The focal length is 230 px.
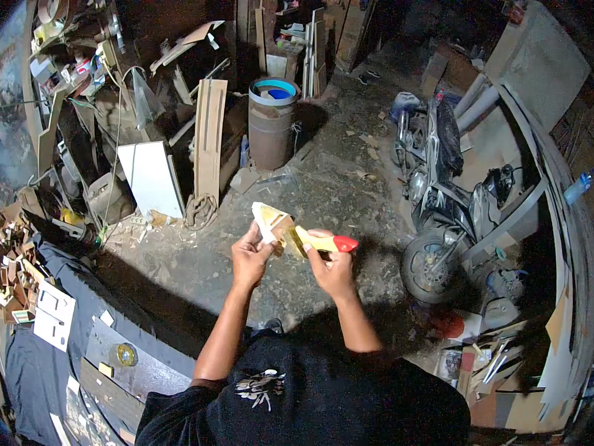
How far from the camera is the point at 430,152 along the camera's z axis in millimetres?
1463

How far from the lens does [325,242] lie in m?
0.386

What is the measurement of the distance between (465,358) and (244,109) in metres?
2.333

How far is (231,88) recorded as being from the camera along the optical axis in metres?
2.102

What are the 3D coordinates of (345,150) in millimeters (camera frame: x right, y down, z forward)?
(453, -680, 2028)

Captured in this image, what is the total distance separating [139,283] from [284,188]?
4.276 feet

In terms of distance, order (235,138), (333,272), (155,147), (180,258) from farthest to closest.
1. (235,138)
2. (180,258)
3. (155,147)
4. (333,272)

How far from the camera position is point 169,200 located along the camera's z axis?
4.677 feet

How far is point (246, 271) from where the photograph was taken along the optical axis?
429 mm

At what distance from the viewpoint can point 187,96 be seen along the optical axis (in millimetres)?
1126

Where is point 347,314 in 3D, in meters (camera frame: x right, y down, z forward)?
(0.095, 0.169, 0.392)

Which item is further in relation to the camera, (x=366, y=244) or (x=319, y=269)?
(x=366, y=244)

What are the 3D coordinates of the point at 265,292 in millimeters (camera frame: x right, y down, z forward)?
(-204, 452, 1447)

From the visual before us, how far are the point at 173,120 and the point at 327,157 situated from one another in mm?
1322

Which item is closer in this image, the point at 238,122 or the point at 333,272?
the point at 333,272

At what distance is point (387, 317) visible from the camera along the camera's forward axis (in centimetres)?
145.0

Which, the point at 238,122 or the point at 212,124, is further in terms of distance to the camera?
the point at 238,122

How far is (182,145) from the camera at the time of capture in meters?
1.344

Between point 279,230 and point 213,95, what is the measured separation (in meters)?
1.150

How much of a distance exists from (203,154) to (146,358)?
1.246 meters

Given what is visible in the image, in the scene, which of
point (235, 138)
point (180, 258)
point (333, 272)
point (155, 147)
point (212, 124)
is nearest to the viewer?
point (333, 272)

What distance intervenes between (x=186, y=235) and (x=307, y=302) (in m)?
0.972

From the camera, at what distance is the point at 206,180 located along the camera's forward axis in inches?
58.64
